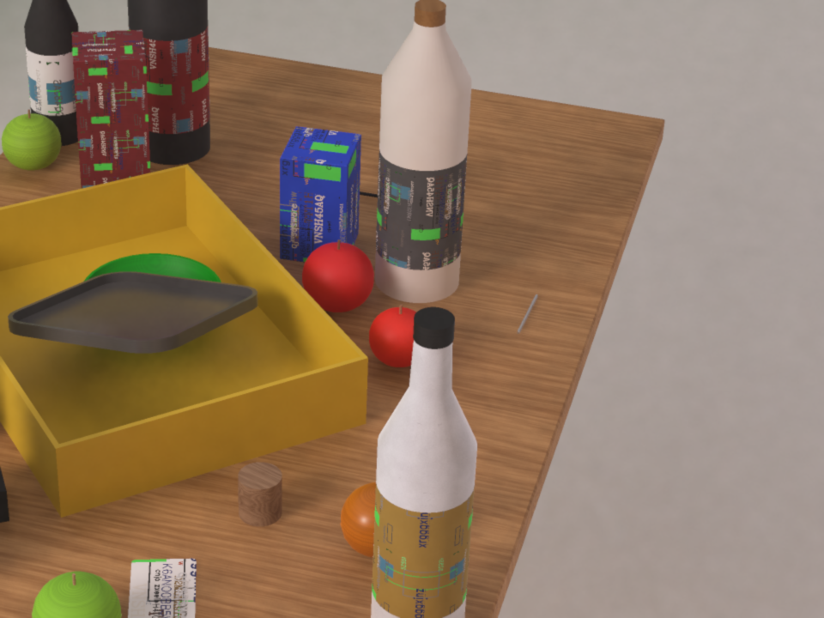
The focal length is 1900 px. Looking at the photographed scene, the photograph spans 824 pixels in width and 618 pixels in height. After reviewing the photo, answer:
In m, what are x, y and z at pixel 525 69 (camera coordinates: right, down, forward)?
(0.248, -0.521, 4.138)

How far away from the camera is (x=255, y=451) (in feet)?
5.633

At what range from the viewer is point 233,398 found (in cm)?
167.1

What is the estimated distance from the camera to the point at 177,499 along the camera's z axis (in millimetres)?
1668

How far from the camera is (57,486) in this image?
162.4 cm

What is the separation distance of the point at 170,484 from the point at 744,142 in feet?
8.013

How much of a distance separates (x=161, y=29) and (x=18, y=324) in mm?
467

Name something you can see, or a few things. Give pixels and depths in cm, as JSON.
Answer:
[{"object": "box", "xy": [111, 106], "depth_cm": 196.4}, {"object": "tray", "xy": [133, 312], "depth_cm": 179.8}]

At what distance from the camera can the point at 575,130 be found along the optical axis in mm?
2275

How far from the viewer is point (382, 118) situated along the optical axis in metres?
1.864

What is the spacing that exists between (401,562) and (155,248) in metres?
0.657

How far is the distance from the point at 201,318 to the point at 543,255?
0.433 m

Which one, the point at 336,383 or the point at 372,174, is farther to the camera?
the point at 372,174

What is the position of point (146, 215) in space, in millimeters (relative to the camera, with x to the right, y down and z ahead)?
(-282, -99, 2015)

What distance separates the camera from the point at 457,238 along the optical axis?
6.326 ft

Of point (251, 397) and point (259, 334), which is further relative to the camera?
point (259, 334)

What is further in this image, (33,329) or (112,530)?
(33,329)

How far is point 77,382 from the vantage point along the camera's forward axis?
1.802 m
